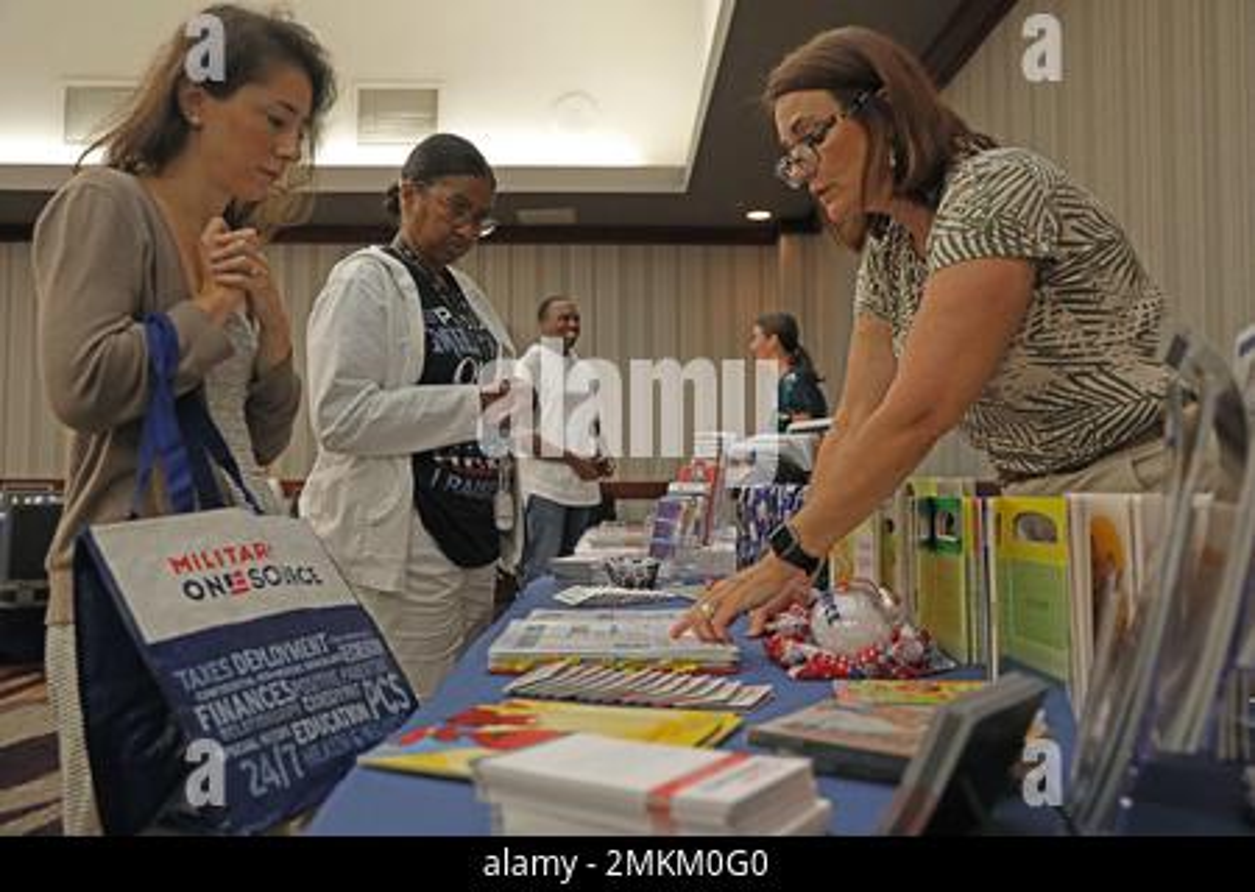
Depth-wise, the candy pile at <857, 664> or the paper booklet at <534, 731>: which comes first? The paper booklet
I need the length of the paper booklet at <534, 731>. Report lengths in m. About 0.336 meters
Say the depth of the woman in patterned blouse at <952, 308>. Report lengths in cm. About 176.5 centimeters
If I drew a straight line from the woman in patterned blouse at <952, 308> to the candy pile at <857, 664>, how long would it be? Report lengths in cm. About 39.5 centimeters
